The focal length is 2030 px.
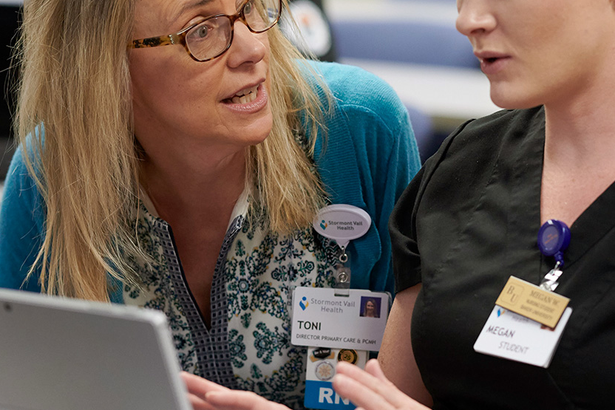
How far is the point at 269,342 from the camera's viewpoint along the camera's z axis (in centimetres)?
321

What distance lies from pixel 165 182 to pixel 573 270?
114 centimetres

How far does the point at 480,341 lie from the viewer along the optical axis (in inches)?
93.9

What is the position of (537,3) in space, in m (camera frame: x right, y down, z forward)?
(0.26, -0.22, 2.25)

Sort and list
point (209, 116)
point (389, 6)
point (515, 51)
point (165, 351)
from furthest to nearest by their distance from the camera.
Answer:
point (389, 6), point (209, 116), point (515, 51), point (165, 351)

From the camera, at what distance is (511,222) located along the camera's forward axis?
2.53m

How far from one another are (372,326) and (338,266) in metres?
0.15

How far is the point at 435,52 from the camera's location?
756 cm

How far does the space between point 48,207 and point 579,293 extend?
114 centimetres

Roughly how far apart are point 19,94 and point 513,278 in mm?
1259

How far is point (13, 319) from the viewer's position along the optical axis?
1887 mm

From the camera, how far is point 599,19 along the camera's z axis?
2.27m

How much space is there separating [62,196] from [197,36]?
13.8 inches

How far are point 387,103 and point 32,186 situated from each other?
1.94 feet

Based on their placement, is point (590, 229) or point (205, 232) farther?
point (205, 232)

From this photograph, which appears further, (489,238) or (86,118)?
(86,118)

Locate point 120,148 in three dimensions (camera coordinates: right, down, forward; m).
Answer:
(-0.29, -0.09, 3.14)

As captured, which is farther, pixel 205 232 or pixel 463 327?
pixel 205 232

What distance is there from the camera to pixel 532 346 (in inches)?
90.4

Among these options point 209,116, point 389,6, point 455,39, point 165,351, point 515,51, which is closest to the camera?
point 165,351

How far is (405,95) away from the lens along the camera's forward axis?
19.8 feet

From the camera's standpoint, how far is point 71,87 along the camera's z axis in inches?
122

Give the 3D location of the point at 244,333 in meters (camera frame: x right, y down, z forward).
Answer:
(-0.10, 0.20, 3.21)
